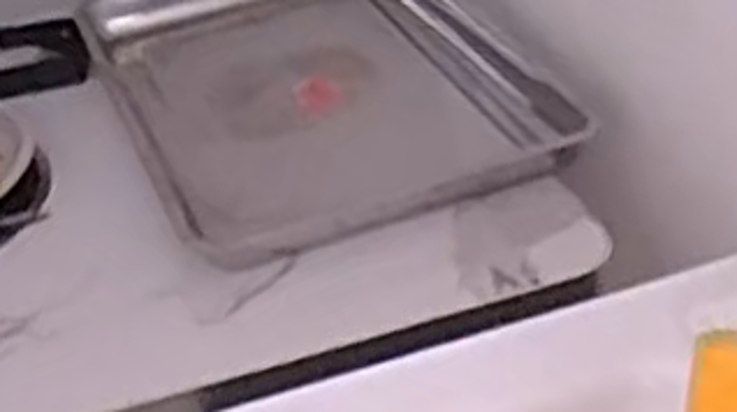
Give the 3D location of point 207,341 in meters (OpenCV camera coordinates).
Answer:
(-0.127, 0.107, 1.037)

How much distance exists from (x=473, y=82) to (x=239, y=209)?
1.016 ft

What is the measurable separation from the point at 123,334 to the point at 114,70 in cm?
44.5

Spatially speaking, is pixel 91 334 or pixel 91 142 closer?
pixel 91 334

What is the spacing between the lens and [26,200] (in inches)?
48.55

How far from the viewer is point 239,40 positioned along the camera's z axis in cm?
151.8

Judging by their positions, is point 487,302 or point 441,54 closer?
point 487,302

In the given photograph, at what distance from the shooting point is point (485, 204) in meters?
1.18

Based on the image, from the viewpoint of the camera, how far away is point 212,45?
1.52 meters

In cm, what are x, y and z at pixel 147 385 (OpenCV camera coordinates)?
(-17.3, 14.1, 102.8)

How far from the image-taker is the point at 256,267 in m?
1.12

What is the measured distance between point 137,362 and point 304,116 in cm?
39.5

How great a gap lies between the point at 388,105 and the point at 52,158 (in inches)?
13.36

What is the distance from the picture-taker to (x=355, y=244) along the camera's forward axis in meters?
1.14

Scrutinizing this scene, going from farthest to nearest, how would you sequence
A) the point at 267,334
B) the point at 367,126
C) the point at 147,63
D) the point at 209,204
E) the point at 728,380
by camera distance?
the point at 147,63 > the point at 367,126 > the point at 209,204 > the point at 267,334 > the point at 728,380

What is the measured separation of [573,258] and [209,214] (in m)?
0.33

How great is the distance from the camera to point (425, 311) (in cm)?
106.3

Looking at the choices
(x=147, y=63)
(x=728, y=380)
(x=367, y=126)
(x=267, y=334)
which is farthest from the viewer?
(x=147, y=63)

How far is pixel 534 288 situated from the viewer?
1080mm

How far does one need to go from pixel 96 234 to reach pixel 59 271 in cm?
5.7

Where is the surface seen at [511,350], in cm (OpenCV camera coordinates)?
(10.3, 10.5, 95.1)

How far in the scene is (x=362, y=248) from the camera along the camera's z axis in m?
1.14
